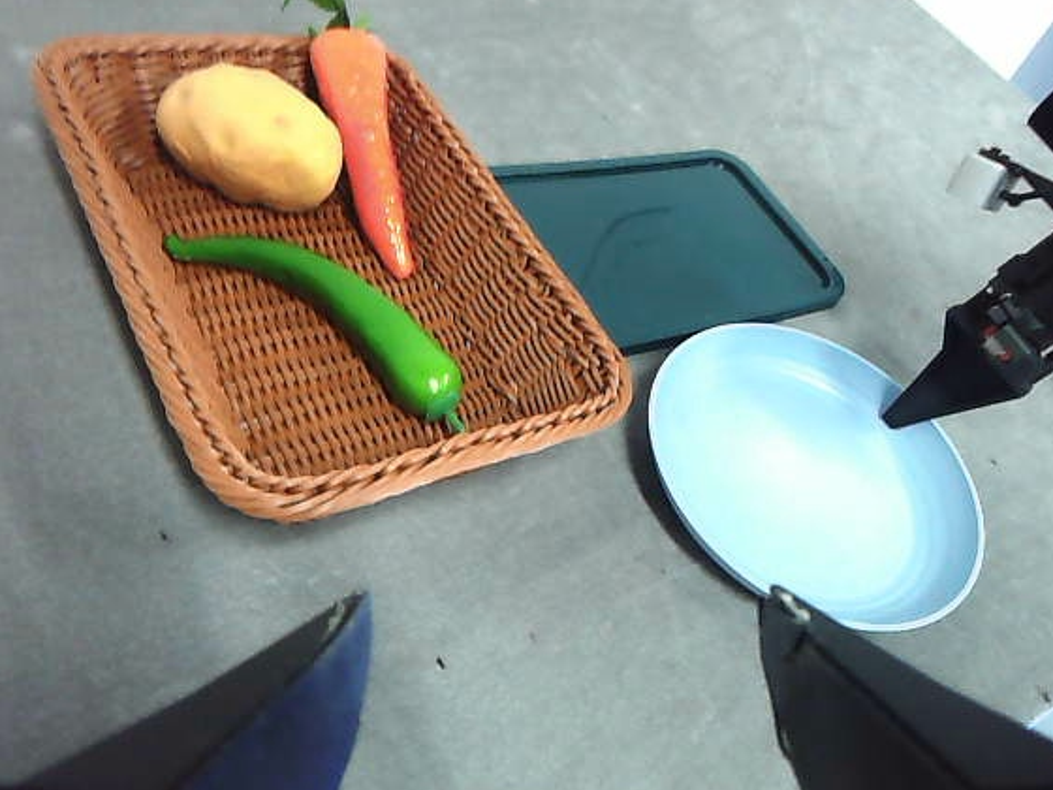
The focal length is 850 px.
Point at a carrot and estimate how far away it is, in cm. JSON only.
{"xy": [348, 57], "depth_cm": 45.3}
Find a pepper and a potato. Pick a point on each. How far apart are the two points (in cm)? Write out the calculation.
Pepper: pixel (418, 373), depth ≈ 38.5 cm
Potato: pixel (243, 132), depth ≈ 41.0 cm
Difference in the image plane ≈ 14.6 cm
Depth difference = 41.0 − 38.5 = 2.5 cm
Straight-line distance = √(difference in the image plane² + depth difference²) = √(14.6² + 2.5²) = 14.8 cm
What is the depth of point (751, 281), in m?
0.58
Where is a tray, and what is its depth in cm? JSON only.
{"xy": [677, 245], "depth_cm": 57.4}
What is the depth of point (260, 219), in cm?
45.2
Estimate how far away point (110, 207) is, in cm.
36.0
